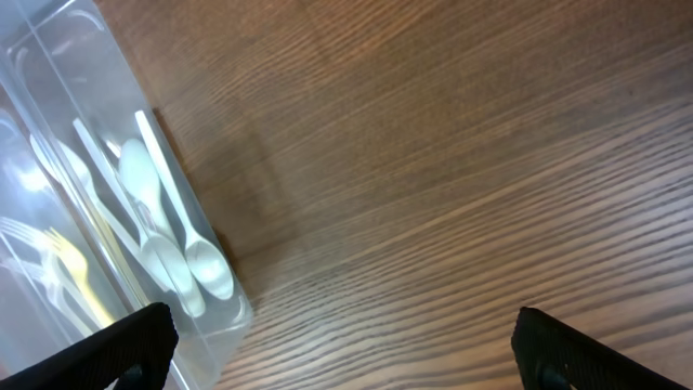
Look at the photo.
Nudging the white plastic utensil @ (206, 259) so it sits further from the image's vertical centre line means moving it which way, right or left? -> Left.
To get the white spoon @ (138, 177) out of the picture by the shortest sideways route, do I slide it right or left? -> Left.
